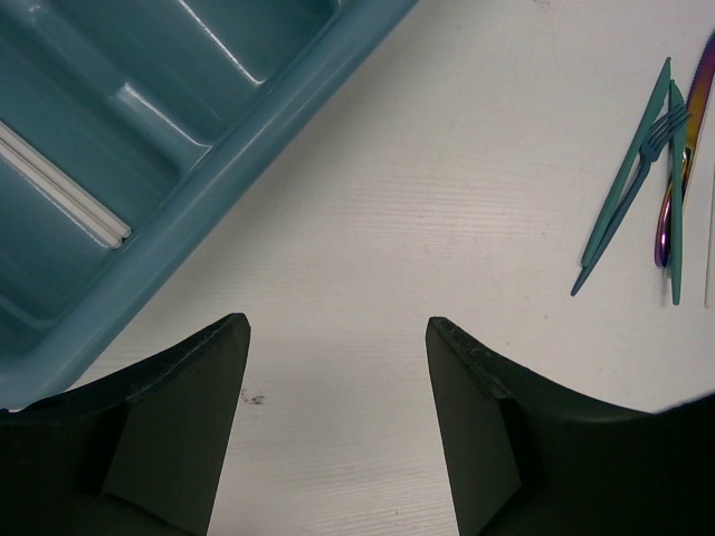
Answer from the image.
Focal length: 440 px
> Which of the spot at (537,146) and the spot at (199,20) is the camera farther from?
Between the spot at (537,146) and the spot at (199,20), the greater distance from the camera belongs to the spot at (537,146).
> Which of the spot at (697,382) and the spot at (183,131) is the camera farther from?
Between the spot at (697,382) and the spot at (183,131), the greater distance from the camera belongs to the spot at (697,382).
> Which of the spot at (618,415) and the spot at (696,329) is the camera farther from?
Between the spot at (618,415) and the spot at (696,329), the greater distance from the camera belongs to the spot at (696,329).
> From where this photo was taken, how far away is the spot at (298,149), in cm?
Along the camera's viewing axis, the spot at (298,149) is 28.2 cm out.
> The spot at (199,20) from the spot at (696,329), distance, in cm?
The distance of the spot at (199,20) from the spot at (696,329) is about 47.1 cm.
> What's the spatial distance between the spot at (697,382) and the spot at (537,146), in cm?
The spot at (537,146) lies at a distance from the spot at (697,382) of about 27.7 cm.
